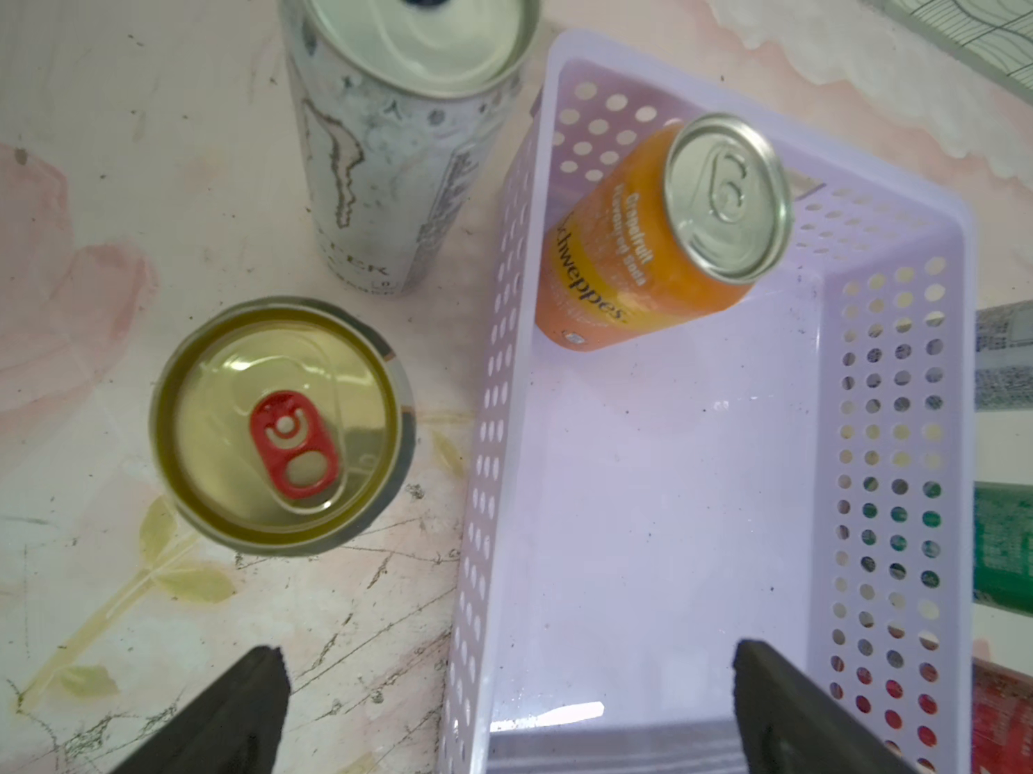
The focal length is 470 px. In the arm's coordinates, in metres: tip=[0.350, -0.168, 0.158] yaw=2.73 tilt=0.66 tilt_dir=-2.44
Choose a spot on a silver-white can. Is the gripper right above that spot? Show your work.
Silver-white can: pixel (403, 71)
Spot straight below the gripper: (414, 549)
Offset right in the picture ≈ -0.024 m
Offset up in the picture ≈ 0.114 m
Picture right, in the arm's axes = (cos(yaw), sin(yaw)) = (cos(2.73), sin(2.73)) = (-0.916, 0.400)
Picture up, in the arm's axes = (-sin(yaw), cos(yaw)) = (-0.400, -0.916)
Move = offset right * picture right + offset up * picture up = -0.024 * (-0.916, 0.400) + 0.114 * (-0.400, -0.916) = (-0.024, -0.114) m
Goal = tip + move = (0.350, -0.168) + (-0.024, -0.114) = (0.326, -0.282) m
Length of the move = sqrt((-0.024)^2 + (-0.114)^2) = 0.116 m
Lined up (within 0.02 m)? 0.116 >= 0.02, so no
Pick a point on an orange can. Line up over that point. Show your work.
Orange can: pixel (663, 247)
Spot straight below the gripper: (414, 549)
Offset right in the picture ≈ 0.063 m
Offset up in the picture ≈ 0.105 m
Picture right, in the arm's axes = (cos(yaw), sin(yaw)) = (cos(2.73), sin(2.73)) = (-0.916, 0.400)
Picture up, in the arm's axes = (-sin(yaw), cos(yaw)) = (-0.400, -0.916)
Move = offset right * picture right + offset up * picture up = 0.063 * (-0.916, 0.400) + 0.105 * (-0.400, -0.916) = (-0.100, -0.071) m
Goal = tip + move = (0.350, -0.168) + (-0.100, -0.071) = (0.250, -0.239) m
Length of the move = sqrt((-0.100)^2 + (-0.071)^2) = 0.123 m
Lined up before moving (within 0.02 m)? 0.123 >= 0.02, so no
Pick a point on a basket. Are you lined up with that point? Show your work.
Basket: pixel (719, 484)
Spot straight below the gripper: (414, 549)
Offset right in the picture ≈ 0.185 m
Offset up in the picture ≈ 0.026 m
Picture right, in the arm's axes = (cos(yaw), sin(yaw)) = (cos(2.73), sin(2.73)) = (-0.916, 0.400)
Picture up, in the arm's axes = (-sin(yaw), cos(yaw)) = (-0.400, -0.916)
Move = offset right * picture right + offset up * picture up = 0.185 * (-0.916, 0.400) + 0.026 * (-0.400, -0.916) = (-0.180, 0.050) m
Goal = tip + move = (0.350, -0.168) + (-0.180, 0.050) = (0.170, -0.118) m
Length of the move = sqrt((-0.180)^2 + 0.050^2) = 0.187 m
Lined up (within 0.02 m)? 0.187 >= 0.02, so no
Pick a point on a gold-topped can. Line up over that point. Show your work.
Gold-topped can: pixel (283, 406)
Spot straight below the gripper: (414, 549)
Offset right in the picture ≈ -0.048 m
Offset up in the picture ≈ 0.052 m
Picture right, in the arm's axes = (cos(yaw), sin(yaw)) = (cos(2.73), sin(2.73)) = (-0.916, 0.400)
Picture up, in the arm's axes = (-sin(yaw), cos(yaw)) = (-0.400, -0.916)
Move = offset right * picture right + offset up * picture up = -0.048 * (-0.916, 0.400) + 0.052 * (-0.400, -0.916) = (0.023, -0.067) m
Goal = tip + move = (0.350, -0.168) + (0.023, -0.067) = (0.373, -0.235) m
Length of the move = sqrt(0.023^2 + (-0.067)^2) = 0.071 m
Lined up before moving (within 0.02 m)? 0.071 >= 0.02, so no
